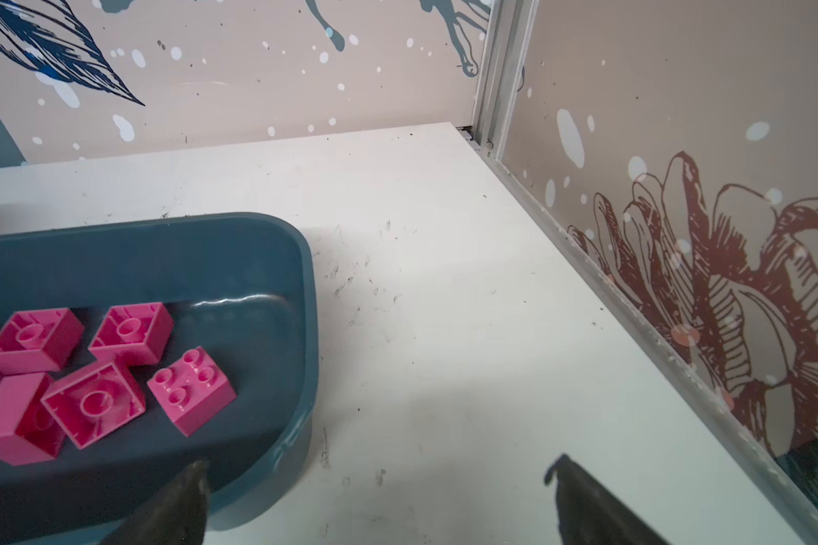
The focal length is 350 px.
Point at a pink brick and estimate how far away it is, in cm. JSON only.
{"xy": [190, 387], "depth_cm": 19.3}
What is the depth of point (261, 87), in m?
0.415
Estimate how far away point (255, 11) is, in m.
0.371
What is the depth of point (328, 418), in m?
0.202
